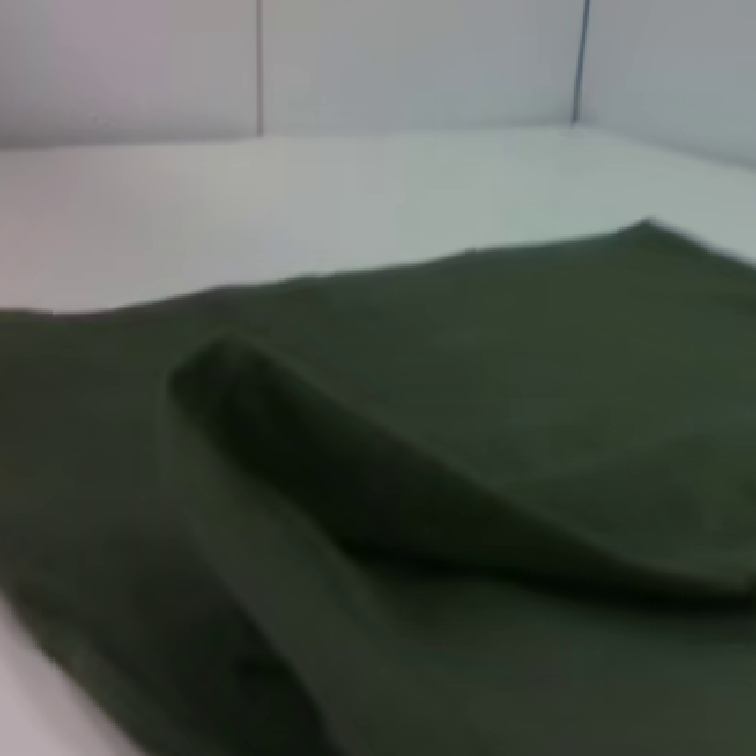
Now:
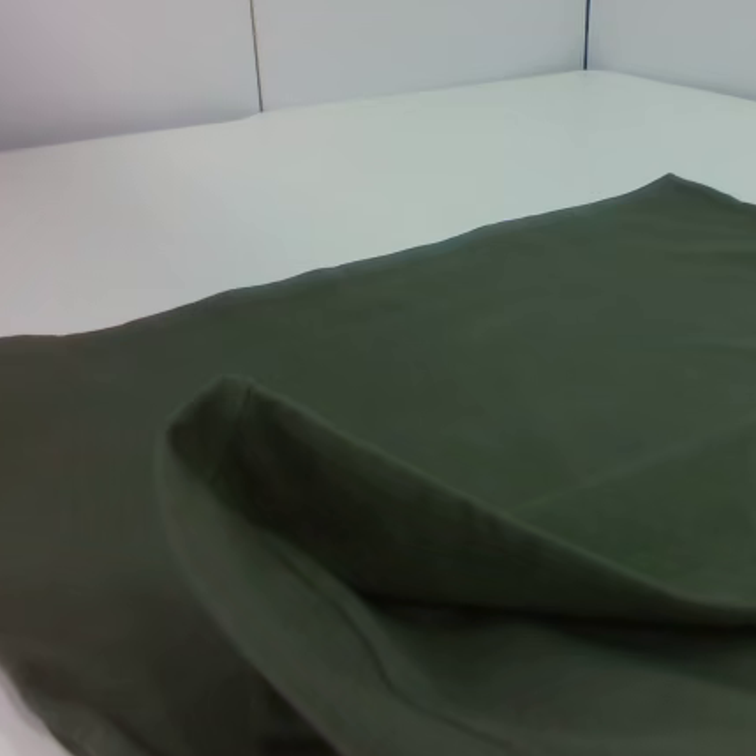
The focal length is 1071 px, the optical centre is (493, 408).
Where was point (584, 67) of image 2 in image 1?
[573, 121]
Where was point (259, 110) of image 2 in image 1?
[258, 131]
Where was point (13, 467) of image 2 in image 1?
[9, 421]
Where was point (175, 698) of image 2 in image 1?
[158, 624]
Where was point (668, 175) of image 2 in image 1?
[648, 217]
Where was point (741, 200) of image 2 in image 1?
[713, 247]
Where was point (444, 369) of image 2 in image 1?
[425, 368]
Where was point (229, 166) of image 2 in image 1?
[227, 179]
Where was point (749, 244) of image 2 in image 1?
[719, 284]
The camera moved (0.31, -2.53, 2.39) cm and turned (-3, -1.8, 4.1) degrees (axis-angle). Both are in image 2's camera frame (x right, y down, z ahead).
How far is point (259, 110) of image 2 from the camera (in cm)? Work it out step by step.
Same point in image 1: (258, 131)
Lens distortion: small
Corrected for the turn = (258, 131) rotated by (3, 1.8, -4.1) degrees = (269, 89)
Shift in y = 89 - 110 = -21 px
Pixels from centre = 89 - 408 = -319 px
Depth = (focal length * move down - pixels from centre * move ahead) / shift = (1071 * (-2.53) - (-319) * 2.39) / (-21) = (-2709.63 - (-762.41)) / (-21) = -1947.22 / (-21) = 92.7 cm
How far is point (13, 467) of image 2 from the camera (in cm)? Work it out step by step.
Same point in image 1: (9, 421)
Lens distortion: small
Corrected for the turn = (9, 421) rotated by (3, 1.8, -4.1) degrees = (49, 398)
Shift in y = 398 - 467 = -69 px
Pixels from centre = 398 - 408 = -10 px
Depth = (focal length * move down - pixels from centre * move ahead) / shift = (1071 * (-2.53) - (-10) * 2.39) / (-69) = (-2709.63 - (-23.9)) / (-69) = -2685.73 / (-69) = 38.9 cm
